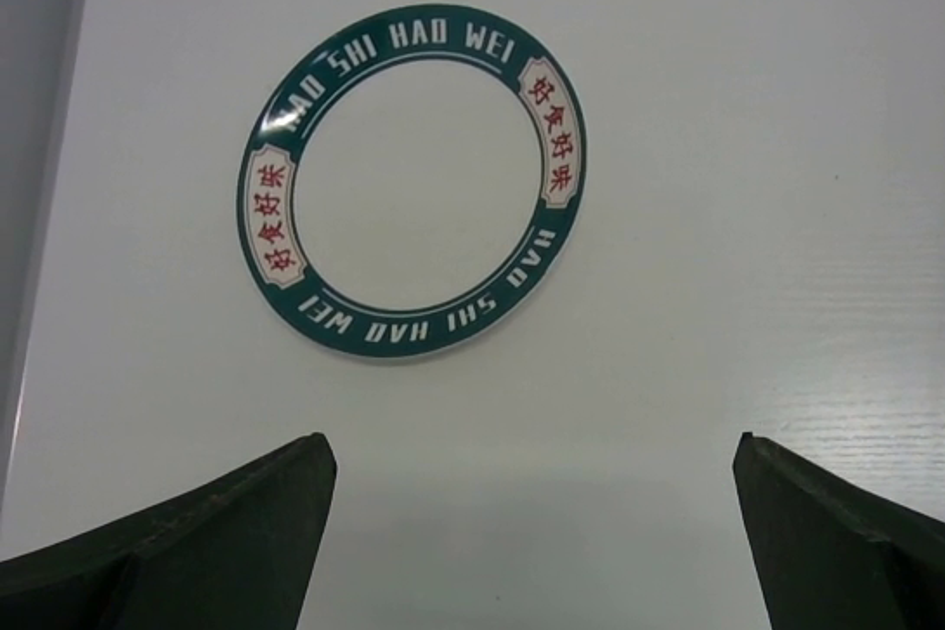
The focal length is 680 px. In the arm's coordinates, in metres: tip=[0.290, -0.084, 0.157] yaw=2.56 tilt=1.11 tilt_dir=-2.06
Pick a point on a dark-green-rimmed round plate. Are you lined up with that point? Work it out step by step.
Dark-green-rimmed round plate: at (413, 184)
Spot straight below the gripper: (608, 487)
Gap right in the picture: about -0.094 m
Gap up in the picture: about 0.151 m
Picture right, in the arm's axes = (cos(yaw), sin(yaw)) = (cos(2.56), sin(2.56)) = (-0.836, 0.549)
Picture up, in the arm's axes = (-sin(yaw), cos(yaw)) = (-0.549, -0.836)
Move = gap right * picture right + gap up * picture up = -0.094 * (-0.836, 0.549) + 0.151 * (-0.549, -0.836) = (-0.004, -0.178) m
Target = tip + move = (0.290, -0.084) + (-0.004, -0.178) = (0.286, -0.262) m
Distance to move = sqrt((-0.004)^2 + (-0.178)^2) = 0.178 m
Lined up (within 0.02 m)? 0.178 >= 0.02, so no
